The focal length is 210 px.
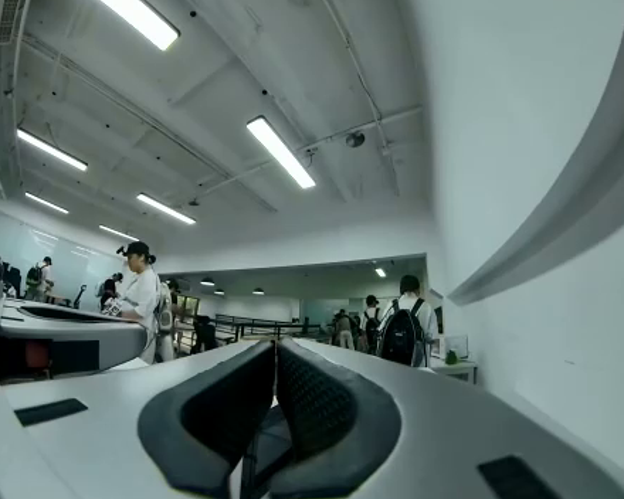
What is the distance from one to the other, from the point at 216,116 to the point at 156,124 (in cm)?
84.9

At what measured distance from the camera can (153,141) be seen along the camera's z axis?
254.5 cm

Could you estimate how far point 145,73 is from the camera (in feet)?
4.69

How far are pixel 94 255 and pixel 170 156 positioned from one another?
4204 mm

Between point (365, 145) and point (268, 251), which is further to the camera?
point (268, 251)

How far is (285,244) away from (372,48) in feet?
10.79

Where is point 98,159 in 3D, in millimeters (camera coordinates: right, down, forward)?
(-4090, -1724, 2724)

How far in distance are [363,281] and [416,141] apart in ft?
12.71

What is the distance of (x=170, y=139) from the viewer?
256.6cm

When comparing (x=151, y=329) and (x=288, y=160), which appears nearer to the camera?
(x=151, y=329)

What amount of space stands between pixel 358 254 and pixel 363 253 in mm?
91

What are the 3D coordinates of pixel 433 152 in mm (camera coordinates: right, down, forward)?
(1247, -947, 1946)

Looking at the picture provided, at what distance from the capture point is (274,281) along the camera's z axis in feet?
18.90

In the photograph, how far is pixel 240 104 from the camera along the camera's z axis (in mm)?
2030

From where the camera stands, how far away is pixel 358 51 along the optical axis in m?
1.35

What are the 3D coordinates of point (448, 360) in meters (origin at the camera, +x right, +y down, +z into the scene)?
(1.360, 1.088, 1.870)

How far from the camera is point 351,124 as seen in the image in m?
2.27

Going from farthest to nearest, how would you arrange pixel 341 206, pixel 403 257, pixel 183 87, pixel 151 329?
pixel 341 206 → pixel 403 257 → pixel 183 87 → pixel 151 329

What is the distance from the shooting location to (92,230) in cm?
414.2

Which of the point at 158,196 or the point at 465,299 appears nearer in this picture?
the point at 465,299

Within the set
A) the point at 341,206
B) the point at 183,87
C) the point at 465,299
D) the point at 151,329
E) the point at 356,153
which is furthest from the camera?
the point at 341,206

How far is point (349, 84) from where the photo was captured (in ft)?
5.85

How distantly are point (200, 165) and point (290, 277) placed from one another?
364.3 cm
